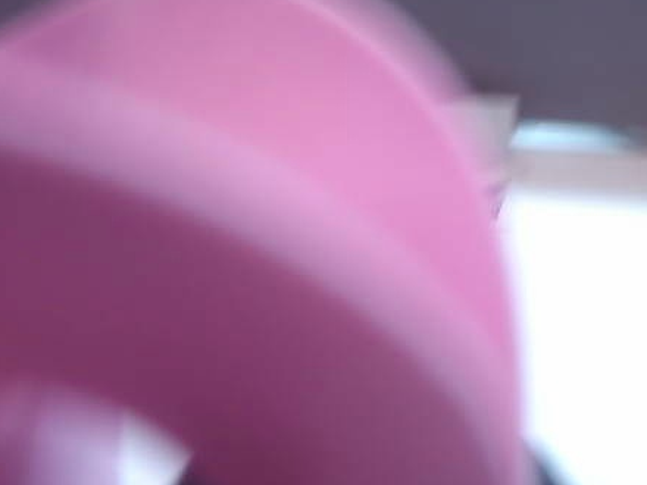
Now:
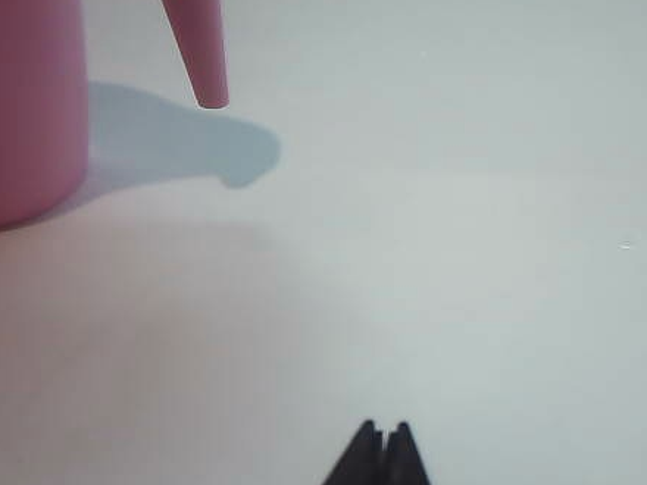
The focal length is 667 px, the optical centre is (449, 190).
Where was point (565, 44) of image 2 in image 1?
out of view
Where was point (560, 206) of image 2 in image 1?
out of view
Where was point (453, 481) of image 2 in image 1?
out of view
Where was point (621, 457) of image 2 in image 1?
out of view
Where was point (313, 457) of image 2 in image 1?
out of view
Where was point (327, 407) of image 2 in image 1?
out of view
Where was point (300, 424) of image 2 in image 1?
out of view
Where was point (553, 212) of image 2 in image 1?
out of view
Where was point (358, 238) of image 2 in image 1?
out of view
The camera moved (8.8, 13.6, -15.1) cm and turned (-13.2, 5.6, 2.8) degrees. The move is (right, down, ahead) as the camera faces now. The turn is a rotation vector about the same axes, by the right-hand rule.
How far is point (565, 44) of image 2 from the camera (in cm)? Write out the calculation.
In image 1: out of view, so can't triangulate
Estimated depth ≈ 45.0 cm
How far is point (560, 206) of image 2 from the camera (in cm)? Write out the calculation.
In image 1: out of view, so can't triangulate
Estimated depth ≈ 31.7 cm
